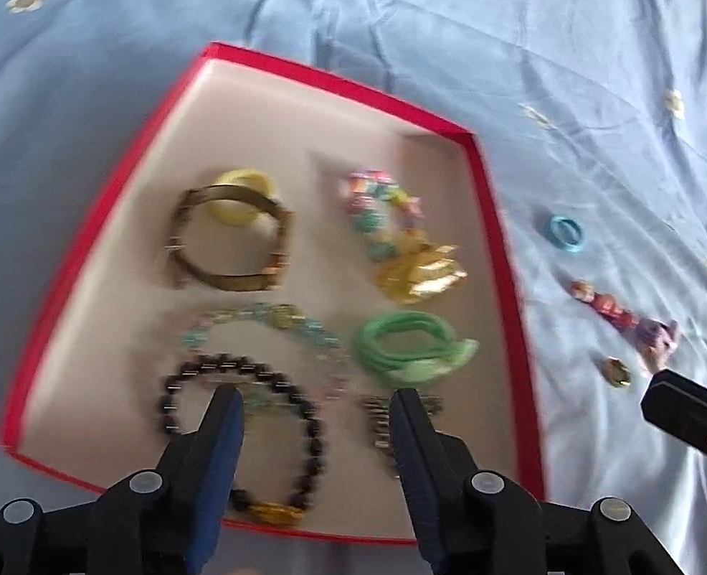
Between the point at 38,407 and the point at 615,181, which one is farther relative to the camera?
the point at 615,181

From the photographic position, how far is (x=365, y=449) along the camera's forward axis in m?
0.18

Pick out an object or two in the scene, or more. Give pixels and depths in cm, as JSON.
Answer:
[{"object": "red tray", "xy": [502, 275], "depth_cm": 24.6}]

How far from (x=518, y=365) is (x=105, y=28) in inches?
16.90

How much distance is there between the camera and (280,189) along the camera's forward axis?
244 millimetres

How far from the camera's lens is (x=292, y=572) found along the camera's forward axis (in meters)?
0.14

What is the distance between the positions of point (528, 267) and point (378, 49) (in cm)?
27.7

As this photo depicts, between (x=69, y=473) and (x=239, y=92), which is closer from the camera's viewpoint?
(x=69, y=473)

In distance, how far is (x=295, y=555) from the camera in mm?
143

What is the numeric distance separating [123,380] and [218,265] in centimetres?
7.1

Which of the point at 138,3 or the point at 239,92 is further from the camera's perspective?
the point at 138,3

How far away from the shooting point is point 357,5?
41.4cm

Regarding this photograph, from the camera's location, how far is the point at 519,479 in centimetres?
18.2

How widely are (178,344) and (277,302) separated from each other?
0.05 m

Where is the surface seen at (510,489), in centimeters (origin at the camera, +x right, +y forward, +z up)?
(3.0, 7.4, -3.8)

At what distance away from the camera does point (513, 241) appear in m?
0.31

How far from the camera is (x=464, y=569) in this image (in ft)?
0.21

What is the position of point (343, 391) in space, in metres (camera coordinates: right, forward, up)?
(-0.004, 0.188, -0.045)
